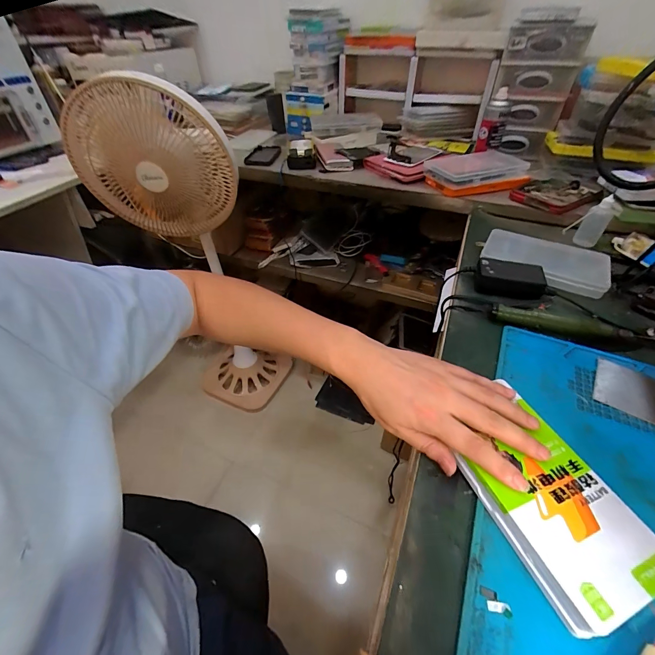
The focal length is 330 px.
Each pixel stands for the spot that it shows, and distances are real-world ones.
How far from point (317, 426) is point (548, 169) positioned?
971mm

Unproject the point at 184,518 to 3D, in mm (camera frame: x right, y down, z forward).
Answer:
(-248, 331, 569)

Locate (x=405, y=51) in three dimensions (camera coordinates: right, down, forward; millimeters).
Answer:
(198, -698, 829)

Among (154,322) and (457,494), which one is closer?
(457,494)

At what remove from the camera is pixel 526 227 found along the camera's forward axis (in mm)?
632

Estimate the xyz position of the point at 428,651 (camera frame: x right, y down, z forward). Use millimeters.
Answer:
(65, 210, 212)

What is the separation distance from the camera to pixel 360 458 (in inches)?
42.39

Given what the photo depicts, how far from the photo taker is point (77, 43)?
1023mm

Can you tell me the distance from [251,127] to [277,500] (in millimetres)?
1092

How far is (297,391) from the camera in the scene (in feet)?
4.051

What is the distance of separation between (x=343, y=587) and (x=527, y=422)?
0.742 m

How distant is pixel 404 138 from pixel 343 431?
92.8 centimetres

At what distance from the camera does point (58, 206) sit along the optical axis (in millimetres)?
862

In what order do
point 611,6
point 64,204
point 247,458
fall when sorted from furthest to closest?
point 247,458 > point 64,204 > point 611,6

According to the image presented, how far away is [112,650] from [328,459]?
0.876 m

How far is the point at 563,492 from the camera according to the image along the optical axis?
25.9 centimetres

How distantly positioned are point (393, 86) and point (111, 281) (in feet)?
3.359

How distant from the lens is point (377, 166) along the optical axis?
0.730m

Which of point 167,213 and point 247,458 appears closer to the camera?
point 167,213

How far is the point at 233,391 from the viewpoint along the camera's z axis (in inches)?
47.83

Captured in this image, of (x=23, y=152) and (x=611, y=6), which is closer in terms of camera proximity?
(x=611, y=6)

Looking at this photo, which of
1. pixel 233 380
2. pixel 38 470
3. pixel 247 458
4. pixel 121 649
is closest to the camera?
pixel 38 470

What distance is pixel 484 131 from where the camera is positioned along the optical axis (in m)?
0.698
